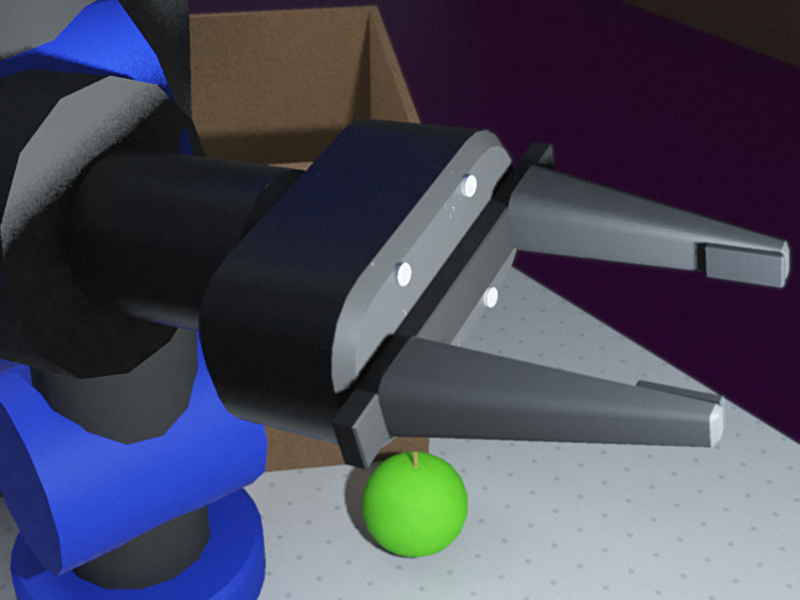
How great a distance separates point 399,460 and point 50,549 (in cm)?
20.6

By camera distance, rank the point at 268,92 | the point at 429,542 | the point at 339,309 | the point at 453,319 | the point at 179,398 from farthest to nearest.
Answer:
1. the point at 268,92
2. the point at 429,542
3. the point at 179,398
4. the point at 453,319
5. the point at 339,309

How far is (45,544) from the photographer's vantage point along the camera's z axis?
60.2 cm

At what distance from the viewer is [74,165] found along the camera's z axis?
306 millimetres

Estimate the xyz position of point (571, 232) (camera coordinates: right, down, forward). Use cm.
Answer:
(4.1, -1.6, 28.0)

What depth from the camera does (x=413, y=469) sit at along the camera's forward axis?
27.16 inches

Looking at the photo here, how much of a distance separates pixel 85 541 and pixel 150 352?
0.28 m

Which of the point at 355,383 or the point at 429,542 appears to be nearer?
the point at 355,383

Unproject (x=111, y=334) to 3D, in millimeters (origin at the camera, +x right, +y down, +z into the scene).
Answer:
(-80, 10, 329)

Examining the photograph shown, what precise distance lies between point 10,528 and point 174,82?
37.3 cm

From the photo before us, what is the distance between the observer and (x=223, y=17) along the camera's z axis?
0.87m

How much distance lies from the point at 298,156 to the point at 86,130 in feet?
2.07

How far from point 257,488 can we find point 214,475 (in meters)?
0.15

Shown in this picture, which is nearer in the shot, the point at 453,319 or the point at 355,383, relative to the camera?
the point at 355,383

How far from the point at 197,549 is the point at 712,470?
0.34m

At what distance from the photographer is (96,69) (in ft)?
1.09

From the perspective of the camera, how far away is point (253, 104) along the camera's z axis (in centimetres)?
90.6

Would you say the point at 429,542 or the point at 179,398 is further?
the point at 429,542

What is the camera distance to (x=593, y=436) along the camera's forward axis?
0.767 feet

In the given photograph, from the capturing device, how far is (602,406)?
229 millimetres

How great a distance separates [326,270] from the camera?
252mm

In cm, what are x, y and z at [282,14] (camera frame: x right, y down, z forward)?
(-8.7, -21.0, 87.1)

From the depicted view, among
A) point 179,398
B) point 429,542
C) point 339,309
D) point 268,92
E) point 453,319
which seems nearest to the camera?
point 339,309
